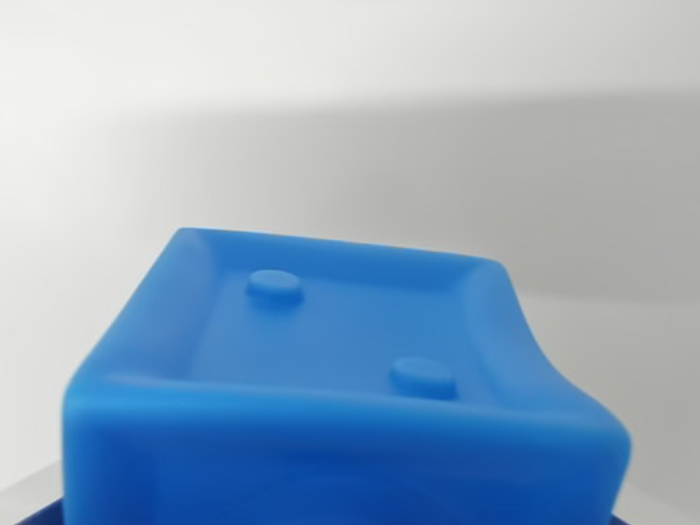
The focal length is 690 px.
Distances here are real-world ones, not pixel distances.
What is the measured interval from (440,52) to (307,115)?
42 mm

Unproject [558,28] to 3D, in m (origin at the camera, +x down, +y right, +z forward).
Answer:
(-0.065, 0.058, 0.192)

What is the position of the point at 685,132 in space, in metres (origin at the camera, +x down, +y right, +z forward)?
(-0.038, 0.097, 0.202)

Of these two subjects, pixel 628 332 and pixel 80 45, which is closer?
pixel 80 45

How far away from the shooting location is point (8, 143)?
0.201m

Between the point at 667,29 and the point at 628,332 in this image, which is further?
the point at 628,332

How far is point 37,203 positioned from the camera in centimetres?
20.7

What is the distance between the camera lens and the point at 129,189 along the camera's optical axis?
0.206 m

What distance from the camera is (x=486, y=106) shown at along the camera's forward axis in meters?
0.199

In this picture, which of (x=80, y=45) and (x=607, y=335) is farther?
(x=607, y=335)

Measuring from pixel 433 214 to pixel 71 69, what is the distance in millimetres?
112

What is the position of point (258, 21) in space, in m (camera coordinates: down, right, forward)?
(-0.067, -0.026, 0.192)

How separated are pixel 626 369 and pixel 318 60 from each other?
0.448 ft

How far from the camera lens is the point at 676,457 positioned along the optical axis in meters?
0.234

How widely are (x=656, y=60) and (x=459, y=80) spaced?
0.181 ft

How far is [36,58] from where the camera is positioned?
0.194 m

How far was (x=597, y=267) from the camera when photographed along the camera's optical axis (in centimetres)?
21.4

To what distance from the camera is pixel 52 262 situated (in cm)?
21.3

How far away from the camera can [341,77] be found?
0.196m

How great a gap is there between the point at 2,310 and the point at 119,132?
6.9 cm
